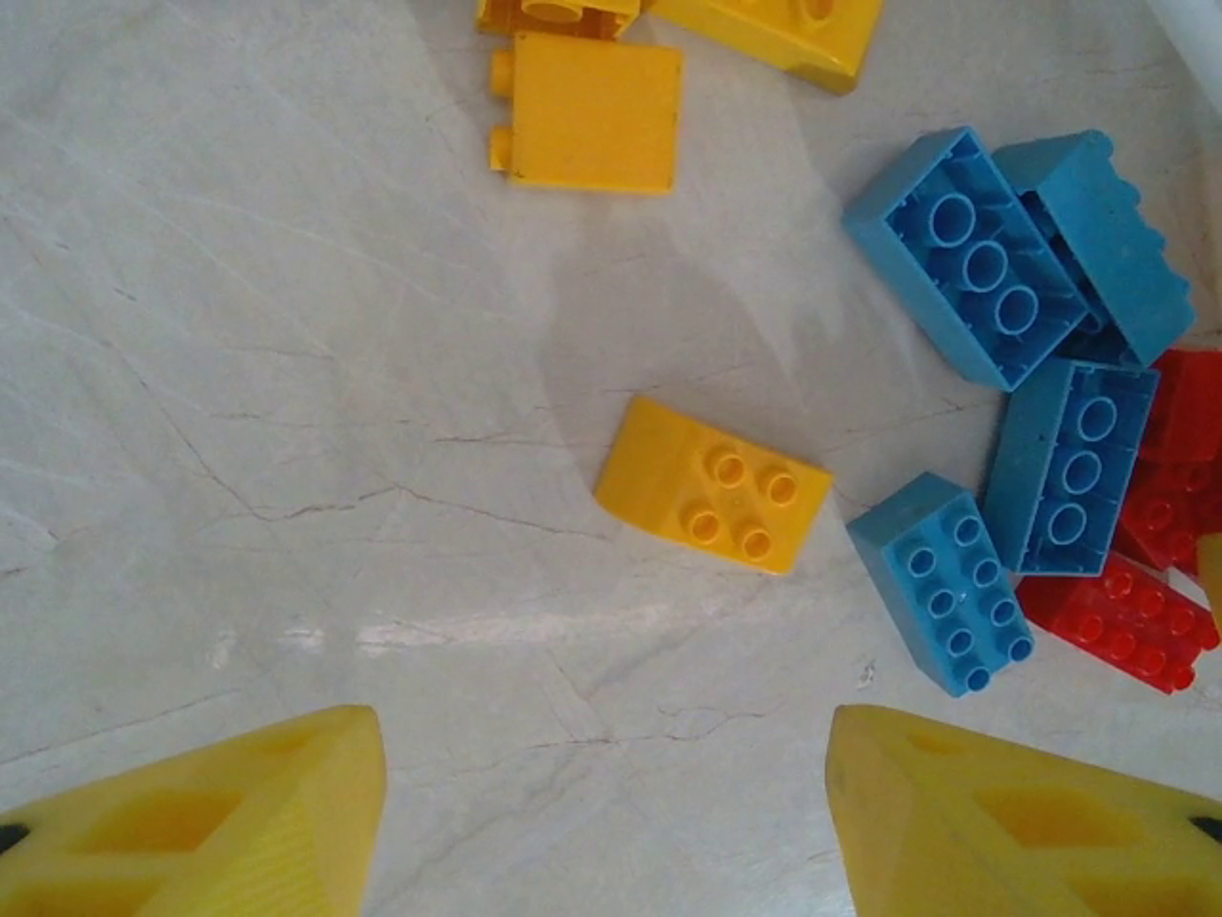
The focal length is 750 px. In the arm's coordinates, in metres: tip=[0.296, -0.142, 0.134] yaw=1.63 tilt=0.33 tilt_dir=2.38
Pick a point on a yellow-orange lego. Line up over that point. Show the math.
Yellow-orange lego: pixel (711, 491)
Where the gripper would land: (498, 495)
Gap right in the picture ≈ 0.053 m
Gap up in the picture ≈ 0.003 m
Picture right, in the arm's axes = (cos(yaw), sin(yaw)) = (cos(1.63), sin(1.63)) = (-0.059, 0.998)
Picture up, in the arm's axes = (-sin(yaw), cos(yaw)) = (-0.998, -0.059)
Move = gap right · picture right + gap up · picture up = 0.053 · (-0.059, 0.998) + 0.003 · (-0.998, -0.059) = (-0.006, 0.053) m
New position = tip + move = (0.296, -0.142) + (-0.006, 0.053) = (0.290, -0.089) m
Distance to move = √((-0.006)² + 0.053²) = 0.053 m
Lined up before moving (within 0.02 m)? 0.053 ≥ 0.02, so no
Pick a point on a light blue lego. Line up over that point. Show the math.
Light blue lego: pixel (923, 543)
Where the gripper would land: (498, 495)
Gap right in the picture ≈ 0.117 m
Gap up in the picture ≈ -0.017 m
Picture right, in the arm's axes = (cos(yaw), sin(yaw)) = (cos(1.63), sin(1.63)) = (-0.059, 0.998)
Picture up, in the arm's axes = (-sin(yaw), cos(yaw)) = (-0.998, -0.059)
Move = gap right · picture right + gap up · picture up = 0.117 · (-0.059, 0.998) + (-0.017) · (-0.998, -0.059) = (0.010, 0.118) m
New position = tip + move = (0.296, -0.142) + (0.010, 0.118) = (0.306, -0.024) m
Distance to move = √(0.010² + 0.118²) = 0.118 m
Lined up before moving (within 0.02 m)? 0.118 ≥ 0.02, so no
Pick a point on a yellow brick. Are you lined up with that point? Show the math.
Yellow brick: pixel (596, 104)
Where the gripper would land: (498, 495)
Gap right in the picture ≈ 0.024 m
Gap up in the picture ≈ 0.095 m
Picture right, in the arm's axes = (cos(yaw), sin(yaw)) = (cos(1.63), sin(1.63)) = (-0.059, 0.998)
Picture up, in the arm's axes = (-sin(yaw), cos(yaw)) = (-0.998, -0.059)
Move = gap right · picture right + gap up · picture up = 0.024 · (-0.059, 0.998) + 0.095 · (-0.998, -0.059) = (-0.096, 0.018) m
New position = tip + move = (0.296, -0.142) + (-0.096, 0.018) = (0.200, -0.124) m
Distance to move = √((-0.096)² + 0.018²) = 0.098 m
Lined up (within 0.02 m)? 0.098 ≥ 0.02, so no
